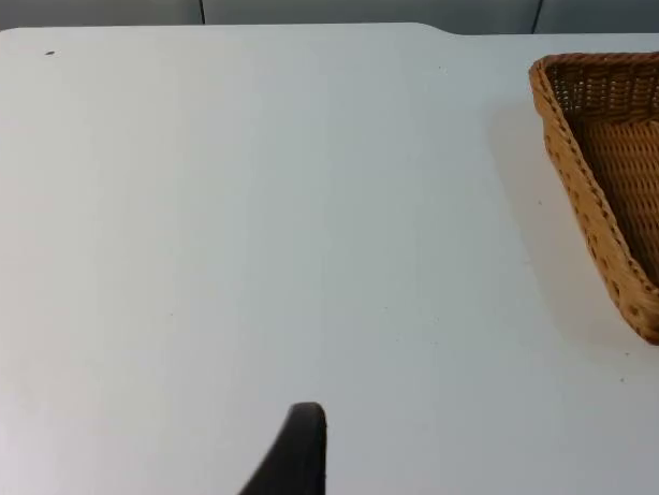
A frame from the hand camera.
Range to the surface at x=533, y=308 (cm)? No need to be exact.
Answer: 49 centimetres from the camera.
I'd like to know the distance between the surface at x=533, y=308 and the surface at x=588, y=25. I need it in cm. No need to be exact.
Answer: About 49 centimetres apart.
Can you tell me whether the surface at x=629, y=321 or the surface at x=588, y=25 is closer to the camera?
Answer: The surface at x=629, y=321 is nearer the lens.
How far is the surface at x=10, y=222 from where the picture was taken (cm)? No need to be exact.
Answer: I'd estimate 55 centimetres.
Which is nearer to the camera, would you say: the surface at x=178, y=177 or the surface at x=215, y=401?
Answer: The surface at x=215, y=401, it seems.
